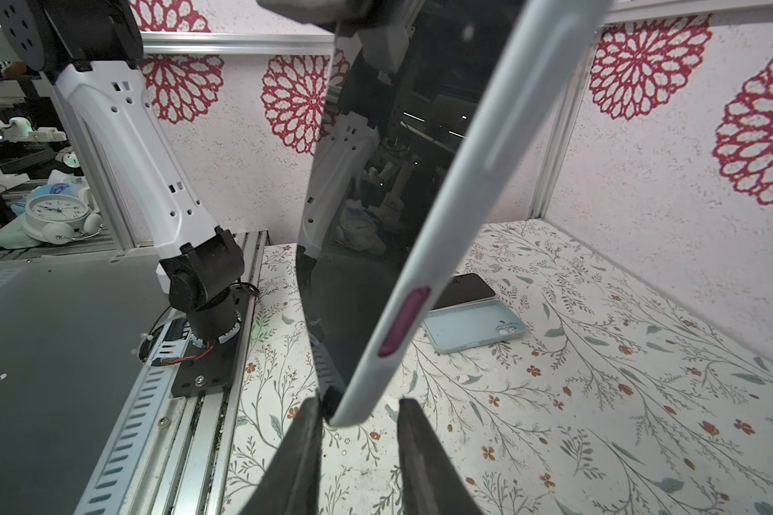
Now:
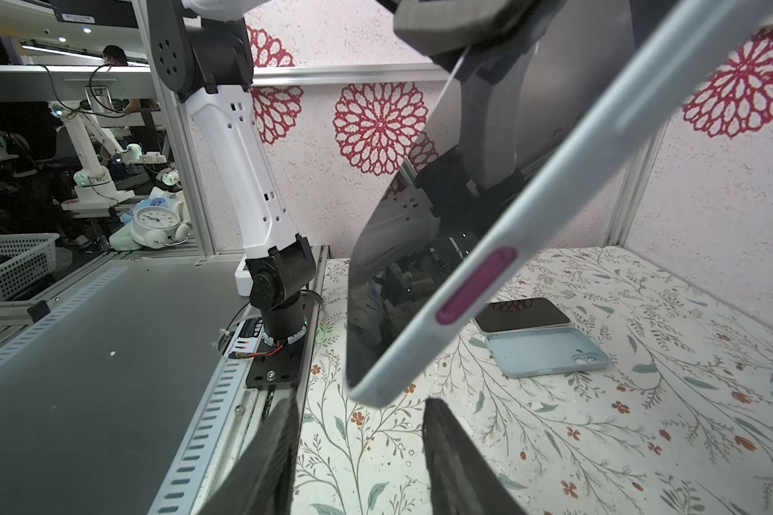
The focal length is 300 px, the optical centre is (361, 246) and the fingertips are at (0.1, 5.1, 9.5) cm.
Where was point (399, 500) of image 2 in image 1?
[334, 491]
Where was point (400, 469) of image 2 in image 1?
[335, 459]
